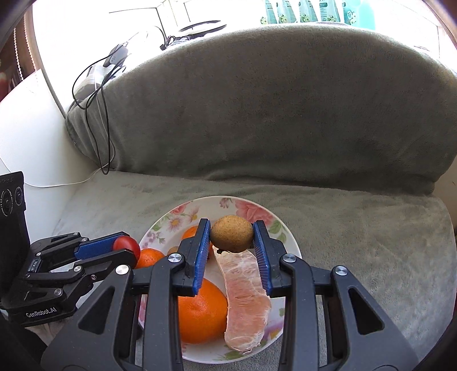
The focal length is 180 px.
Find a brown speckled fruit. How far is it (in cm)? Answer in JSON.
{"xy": [232, 233], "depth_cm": 10.9}
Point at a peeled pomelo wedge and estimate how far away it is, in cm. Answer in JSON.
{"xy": [250, 304], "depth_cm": 10.8}
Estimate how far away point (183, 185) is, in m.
0.28
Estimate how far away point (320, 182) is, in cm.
21.9
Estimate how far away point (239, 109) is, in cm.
19.1
